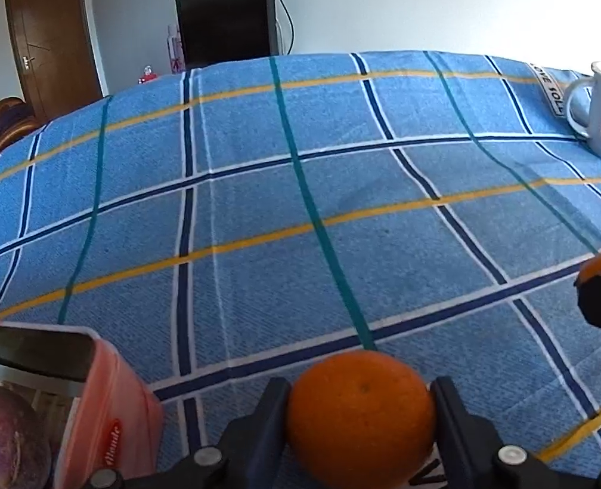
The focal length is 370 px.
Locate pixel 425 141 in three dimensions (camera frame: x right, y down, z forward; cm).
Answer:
(9.8, -8.6, 27.7)

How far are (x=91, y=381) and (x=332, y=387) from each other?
0.238 feet

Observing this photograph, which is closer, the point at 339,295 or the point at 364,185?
the point at 339,295

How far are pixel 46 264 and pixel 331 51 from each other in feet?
4.666

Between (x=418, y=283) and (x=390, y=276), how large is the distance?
14 millimetres

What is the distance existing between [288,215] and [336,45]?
1364 mm

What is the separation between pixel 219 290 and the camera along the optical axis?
175mm

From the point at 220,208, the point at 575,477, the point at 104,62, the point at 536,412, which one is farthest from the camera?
the point at 104,62

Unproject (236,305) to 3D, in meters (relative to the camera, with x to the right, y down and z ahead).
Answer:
(-0.030, 0.028, 0.167)

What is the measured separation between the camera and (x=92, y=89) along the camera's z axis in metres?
3.414

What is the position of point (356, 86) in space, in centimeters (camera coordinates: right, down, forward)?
(4.4, -13.9, 29.7)

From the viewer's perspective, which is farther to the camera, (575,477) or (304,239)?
(304,239)

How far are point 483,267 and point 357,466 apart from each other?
0.130m

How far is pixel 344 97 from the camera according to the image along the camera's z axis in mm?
293

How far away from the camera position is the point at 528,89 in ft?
1.041

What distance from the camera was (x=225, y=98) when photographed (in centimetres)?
28.4

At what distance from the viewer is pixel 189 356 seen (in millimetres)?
147

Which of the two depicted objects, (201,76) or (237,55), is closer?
(201,76)

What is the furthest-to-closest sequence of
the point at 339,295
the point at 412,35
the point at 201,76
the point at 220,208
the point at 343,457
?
the point at 412,35, the point at 201,76, the point at 220,208, the point at 339,295, the point at 343,457

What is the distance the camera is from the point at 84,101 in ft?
11.144

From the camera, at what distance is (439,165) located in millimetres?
254

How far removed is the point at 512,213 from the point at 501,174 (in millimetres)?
50

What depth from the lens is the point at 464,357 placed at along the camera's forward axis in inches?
5.26
